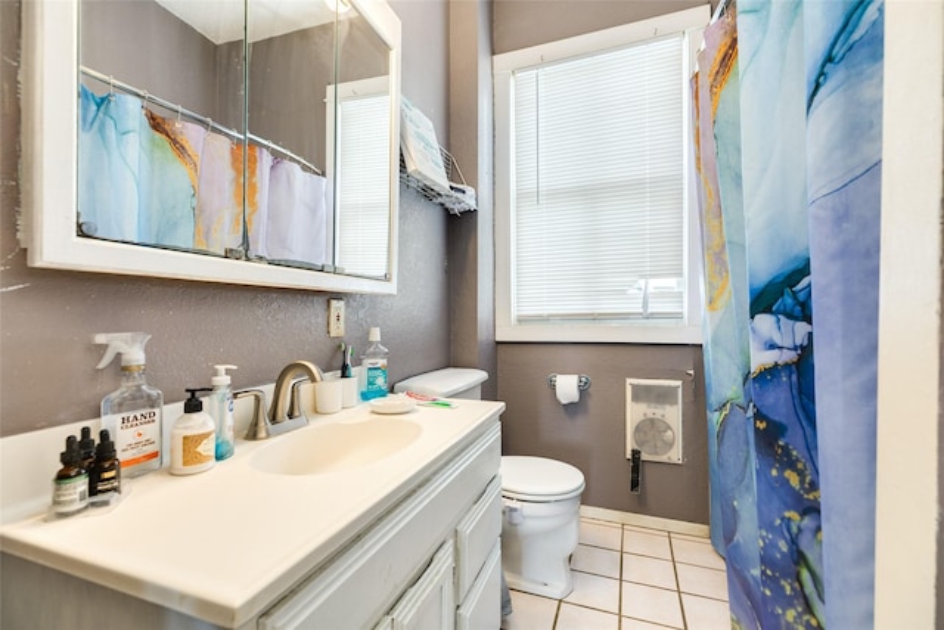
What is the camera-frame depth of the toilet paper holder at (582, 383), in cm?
208.4
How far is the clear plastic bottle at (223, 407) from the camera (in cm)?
78.8
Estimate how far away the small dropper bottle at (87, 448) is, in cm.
56.7
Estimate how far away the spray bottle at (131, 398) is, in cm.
67.5
